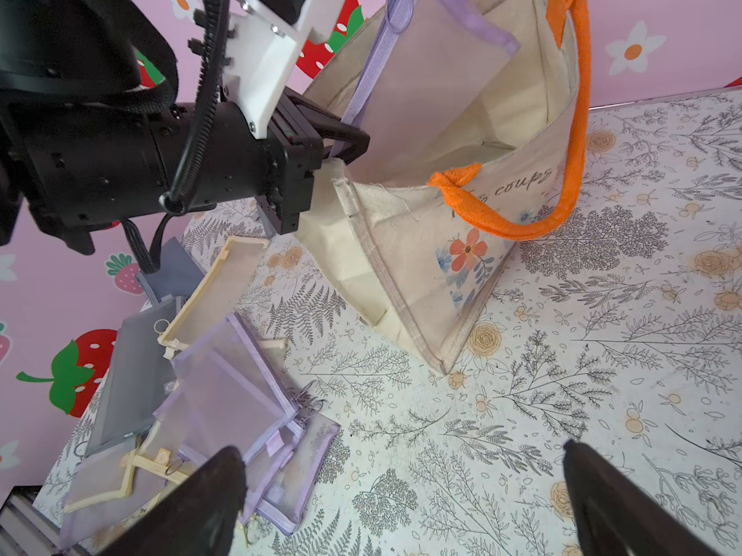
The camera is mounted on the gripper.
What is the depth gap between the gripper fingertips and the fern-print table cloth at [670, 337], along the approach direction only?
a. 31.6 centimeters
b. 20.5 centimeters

b. 20.5 centimeters

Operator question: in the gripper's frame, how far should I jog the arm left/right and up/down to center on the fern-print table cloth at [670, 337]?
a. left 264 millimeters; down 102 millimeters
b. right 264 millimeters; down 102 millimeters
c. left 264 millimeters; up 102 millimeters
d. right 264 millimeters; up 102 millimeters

b. right 264 millimeters; down 102 millimeters

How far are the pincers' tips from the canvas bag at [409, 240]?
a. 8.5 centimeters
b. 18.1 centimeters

b. 18.1 centimeters

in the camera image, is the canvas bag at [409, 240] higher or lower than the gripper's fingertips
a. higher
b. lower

a. higher

